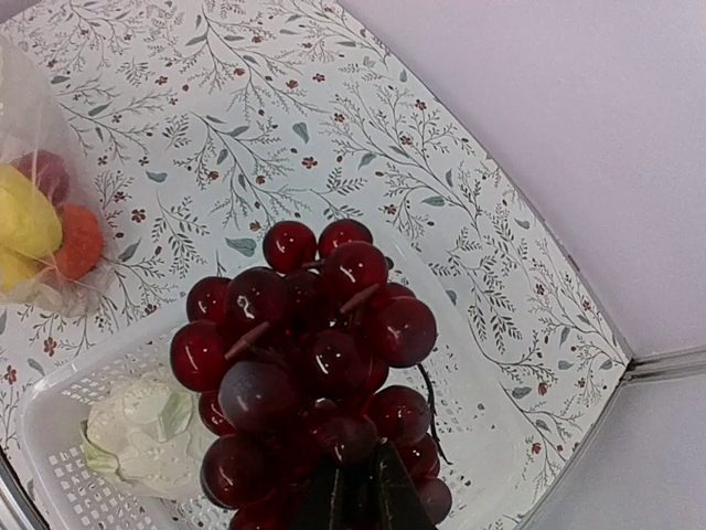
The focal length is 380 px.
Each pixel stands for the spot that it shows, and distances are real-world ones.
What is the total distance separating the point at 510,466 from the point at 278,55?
60.4 cm

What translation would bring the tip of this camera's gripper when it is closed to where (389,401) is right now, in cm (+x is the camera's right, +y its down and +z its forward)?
(0.8, -1.4, 0.6)

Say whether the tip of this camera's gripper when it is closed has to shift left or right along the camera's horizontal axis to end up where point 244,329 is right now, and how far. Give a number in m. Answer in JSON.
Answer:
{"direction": "left", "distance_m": 0.030}

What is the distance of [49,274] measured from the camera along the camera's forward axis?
0.261m

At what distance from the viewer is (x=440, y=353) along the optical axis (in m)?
0.386

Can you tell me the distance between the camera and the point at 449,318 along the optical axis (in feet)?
1.317

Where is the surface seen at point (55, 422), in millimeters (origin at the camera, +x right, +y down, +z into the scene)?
(-242, 129, 218)

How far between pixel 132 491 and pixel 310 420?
10.19 inches

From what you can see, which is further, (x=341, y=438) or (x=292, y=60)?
(x=292, y=60)

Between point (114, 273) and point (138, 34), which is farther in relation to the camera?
point (138, 34)

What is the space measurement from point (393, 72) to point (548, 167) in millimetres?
260

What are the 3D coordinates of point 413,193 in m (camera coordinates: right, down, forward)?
(0.070, -0.082, 0.441)

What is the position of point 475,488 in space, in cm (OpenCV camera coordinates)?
(13.3, 24.9, 34.8)

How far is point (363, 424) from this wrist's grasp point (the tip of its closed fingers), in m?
0.017

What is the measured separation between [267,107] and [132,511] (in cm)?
47.3

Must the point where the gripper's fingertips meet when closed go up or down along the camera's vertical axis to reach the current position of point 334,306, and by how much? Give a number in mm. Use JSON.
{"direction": "up", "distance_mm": 40}

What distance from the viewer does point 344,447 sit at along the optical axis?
7.9 cm

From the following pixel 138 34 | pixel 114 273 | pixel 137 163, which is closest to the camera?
pixel 114 273

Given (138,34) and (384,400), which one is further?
(138,34)

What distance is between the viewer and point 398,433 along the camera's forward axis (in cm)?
9.6

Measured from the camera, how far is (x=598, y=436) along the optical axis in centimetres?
41.6

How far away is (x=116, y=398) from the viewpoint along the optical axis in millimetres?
219

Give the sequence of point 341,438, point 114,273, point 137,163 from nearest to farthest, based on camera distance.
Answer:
point 341,438, point 114,273, point 137,163

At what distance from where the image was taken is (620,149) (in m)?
0.348

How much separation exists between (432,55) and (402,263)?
0.313 meters

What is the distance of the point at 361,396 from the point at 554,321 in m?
0.428

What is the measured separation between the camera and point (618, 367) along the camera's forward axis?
445 millimetres
